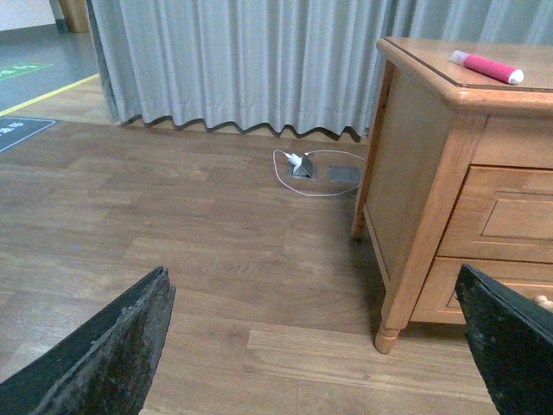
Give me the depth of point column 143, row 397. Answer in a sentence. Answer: Point column 143, row 397 has a depth from the camera of 0.09 meters.
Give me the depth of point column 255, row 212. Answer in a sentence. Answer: Point column 255, row 212 has a depth from the camera of 1.08 meters.
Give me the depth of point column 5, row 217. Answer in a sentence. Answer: Point column 5, row 217 has a depth from the camera of 1.01 meters.
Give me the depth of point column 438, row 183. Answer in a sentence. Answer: Point column 438, row 183 has a depth from the camera of 0.44 meters.
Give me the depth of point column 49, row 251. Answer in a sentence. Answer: Point column 49, row 251 has a depth from the camera of 0.91 meters.
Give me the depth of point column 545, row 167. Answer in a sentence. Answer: Point column 545, row 167 has a depth from the camera of 0.43 meters.
